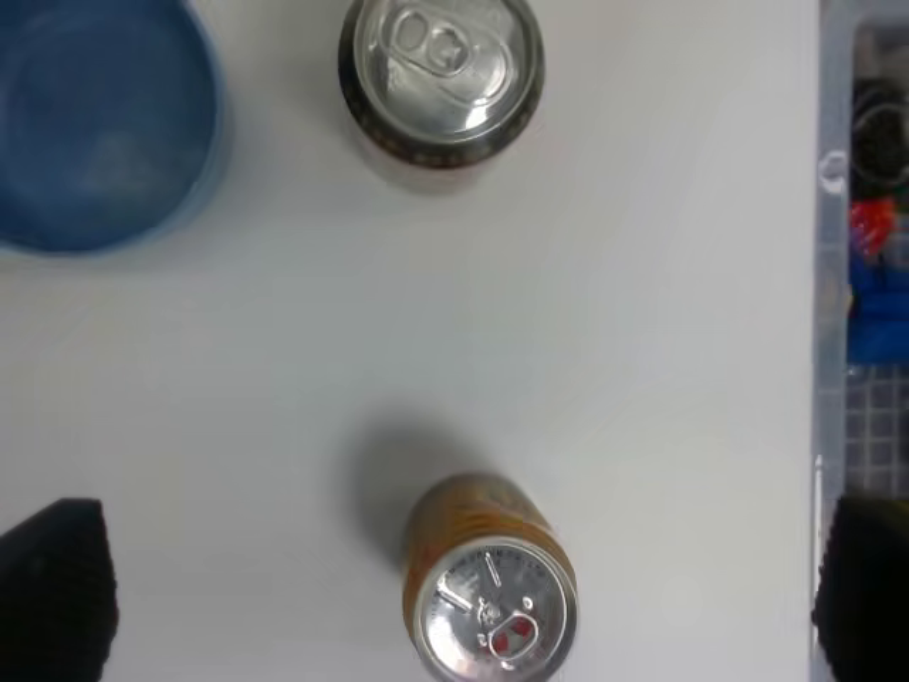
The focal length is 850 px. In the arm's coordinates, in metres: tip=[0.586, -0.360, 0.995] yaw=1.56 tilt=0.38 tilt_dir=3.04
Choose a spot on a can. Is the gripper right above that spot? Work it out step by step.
Can: at (490, 586)
Spot straight below the gripper: (440, 407)
Offset right in the image: about 0.016 m
Offset up in the image: about -0.056 m
Image right, in the arm's axes = (cos(yaw), sin(yaw)) = (cos(1.56), sin(1.56)) = (0.011, 1.000)
Image up, in the arm's axes = (-sin(yaw), cos(yaw)) = (-1.000, 0.011)
Move = offset right * image right + offset up * image up = 0.016 * (0.011, 1.000) + (-0.056) * (-1.000, 0.011) = (0.056, 0.015) m
Target = tip + move = (0.586, -0.360) + (0.056, 0.015) = (0.642, -0.345) m
Distance to move = sqrt(0.056^2 + 0.015^2) = 0.058 m
Lined up (within 0.02 m)? 0.058 >= 0.02, so no
